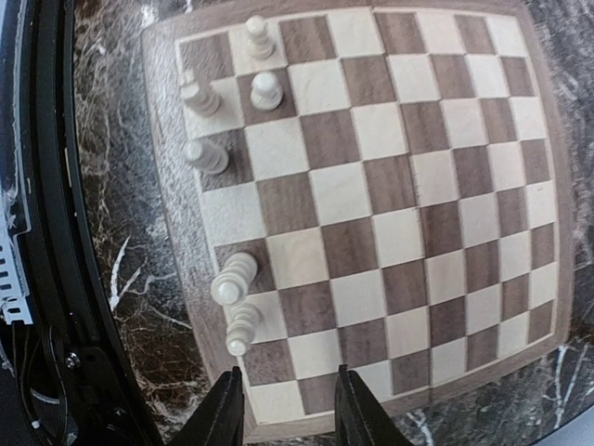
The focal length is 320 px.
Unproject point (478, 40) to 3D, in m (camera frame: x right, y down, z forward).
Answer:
(0.128, -0.123, 0.164)

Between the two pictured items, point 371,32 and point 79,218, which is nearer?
point 371,32

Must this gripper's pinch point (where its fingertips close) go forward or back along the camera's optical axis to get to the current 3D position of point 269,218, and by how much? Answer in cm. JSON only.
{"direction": "forward", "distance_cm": 7.8}

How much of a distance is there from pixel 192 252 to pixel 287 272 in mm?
54

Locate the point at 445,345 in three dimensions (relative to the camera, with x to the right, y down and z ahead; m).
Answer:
(0.103, 0.080, 0.182)

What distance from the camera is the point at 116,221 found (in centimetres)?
19.4

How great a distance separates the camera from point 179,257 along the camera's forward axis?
0.173m

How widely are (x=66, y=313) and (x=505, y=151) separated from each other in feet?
1.104

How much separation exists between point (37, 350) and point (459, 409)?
372 mm

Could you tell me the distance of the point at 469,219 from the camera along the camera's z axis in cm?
17.5

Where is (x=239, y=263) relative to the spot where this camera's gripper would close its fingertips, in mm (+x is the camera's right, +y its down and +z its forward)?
(-25, -32, 66)

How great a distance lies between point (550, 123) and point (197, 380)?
322 mm

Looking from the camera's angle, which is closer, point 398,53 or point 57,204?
point 398,53

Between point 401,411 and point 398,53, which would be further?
point 401,411

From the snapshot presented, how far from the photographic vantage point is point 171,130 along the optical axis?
0.546 ft

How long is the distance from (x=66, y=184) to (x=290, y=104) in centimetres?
17.0

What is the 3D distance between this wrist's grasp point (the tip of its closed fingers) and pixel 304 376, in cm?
9.8

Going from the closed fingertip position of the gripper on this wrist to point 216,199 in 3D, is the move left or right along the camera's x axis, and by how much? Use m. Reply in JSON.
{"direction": "left", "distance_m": 0.039}

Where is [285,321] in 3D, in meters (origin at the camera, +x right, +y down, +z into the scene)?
(-0.002, 0.056, 0.178)

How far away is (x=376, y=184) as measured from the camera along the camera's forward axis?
0.171 m

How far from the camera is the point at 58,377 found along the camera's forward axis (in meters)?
0.201

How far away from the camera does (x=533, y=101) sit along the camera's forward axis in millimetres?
169

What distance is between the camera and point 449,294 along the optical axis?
0.178m

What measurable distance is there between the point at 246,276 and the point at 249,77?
0.352 feet

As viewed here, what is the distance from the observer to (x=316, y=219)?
172 mm
